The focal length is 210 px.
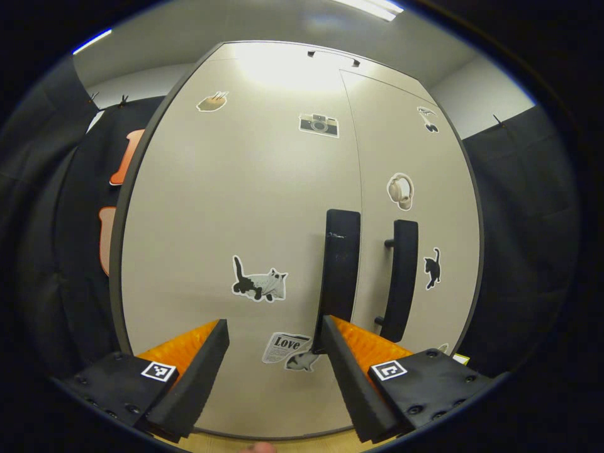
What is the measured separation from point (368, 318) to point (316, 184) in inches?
6.71

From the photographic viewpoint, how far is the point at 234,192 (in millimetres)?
187

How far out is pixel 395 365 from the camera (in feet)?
0.21

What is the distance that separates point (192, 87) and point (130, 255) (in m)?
0.29

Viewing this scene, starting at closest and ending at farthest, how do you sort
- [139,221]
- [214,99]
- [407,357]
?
[407,357]
[139,221]
[214,99]

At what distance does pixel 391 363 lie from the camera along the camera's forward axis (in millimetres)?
69

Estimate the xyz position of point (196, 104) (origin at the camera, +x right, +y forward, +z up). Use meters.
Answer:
(-0.136, 0.200, 0.193)

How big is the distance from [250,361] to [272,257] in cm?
13.0

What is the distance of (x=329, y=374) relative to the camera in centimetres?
16.9

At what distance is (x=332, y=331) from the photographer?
0.391 feet

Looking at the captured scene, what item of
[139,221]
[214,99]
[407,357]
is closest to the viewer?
[407,357]

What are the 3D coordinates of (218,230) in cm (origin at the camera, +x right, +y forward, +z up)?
(-7.9, 17.8, -0.4)

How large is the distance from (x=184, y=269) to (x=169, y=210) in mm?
70

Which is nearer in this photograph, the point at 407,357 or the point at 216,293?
the point at 407,357

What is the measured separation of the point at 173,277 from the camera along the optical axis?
0.525 feet

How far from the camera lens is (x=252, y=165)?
0.644 feet

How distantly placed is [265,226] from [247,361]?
0.16 metres

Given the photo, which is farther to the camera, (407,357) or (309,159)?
(309,159)

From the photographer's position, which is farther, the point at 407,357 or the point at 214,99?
the point at 214,99

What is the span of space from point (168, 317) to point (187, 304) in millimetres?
30

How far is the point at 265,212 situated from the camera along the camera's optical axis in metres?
0.19

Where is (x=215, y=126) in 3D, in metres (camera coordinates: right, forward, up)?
(-0.099, 0.198, 0.138)

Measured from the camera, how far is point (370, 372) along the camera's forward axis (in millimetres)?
66
